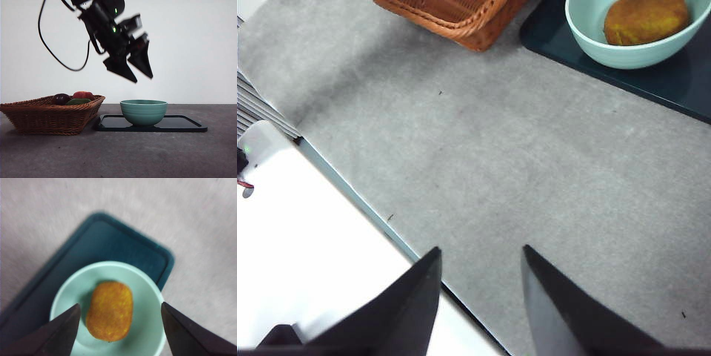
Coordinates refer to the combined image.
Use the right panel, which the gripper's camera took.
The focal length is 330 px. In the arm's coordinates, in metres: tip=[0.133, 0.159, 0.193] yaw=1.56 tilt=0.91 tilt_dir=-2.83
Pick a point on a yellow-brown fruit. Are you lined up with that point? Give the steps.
Yellow-brown fruit: pixel (645, 20)
Where the gripper would land if it went straight down: (560, 307)
Error right in the image ≈ 0.105 m
Error up in the image ≈ 0.223 m
Image right, in the arm's axes = (cos(yaw), sin(yaw)) = (cos(1.56), sin(1.56)) = (0.011, 1.000)
Image up, in the arm's axes = (-sin(yaw), cos(yaw)) = (-1.000, 0.011)
Move = error right * image right + error up * image up = 0.105 * (0.011, 1.000) + 0.223 * (-1.000, 0.011) = (-0.222, 0.107) m
Target = tip + move = (0.133, 0.159) + (-0.222, 0.107) = (-0.089, 0.266) m
Length of the move = sqrt((-0.222)^2 + 0.107^2) = 0.246 m
Lined up (within 0.02 m)? 0.246 >= 0.02, so no
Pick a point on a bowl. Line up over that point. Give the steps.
Bowl: pixel (621, 55)
Where the gripper would land if it went straight down: (560, 307)
Error right in the image ≈ 0.079 m
Error up in the image ≈ 0.190 m
Image right, in the arm's axes = (cos(yaw), sin(yaw)) = (cos(1.56), sin(1.56)) = (0.011, 1.000)
Image up, in the arm's axes = (-sin(yaw), cos(yaw)) = (-1.000, 0.011)
Move = error right * image right + error up * image up = 0.079 * (0.011, 1.000) + 0.190 * (-1.000, 0.011) = (-0.189, 0.081) m
Target = tip + move = (0.133, 0.159) + (-0.189, 0.081) = (-0.056, 0.240) m
Length of the move = sqrt((-0.189)^2 + 0.081^2) = 0.206 m
Lined up to begin with (within 0.02 m)? 0.206 >= 0.02, so no
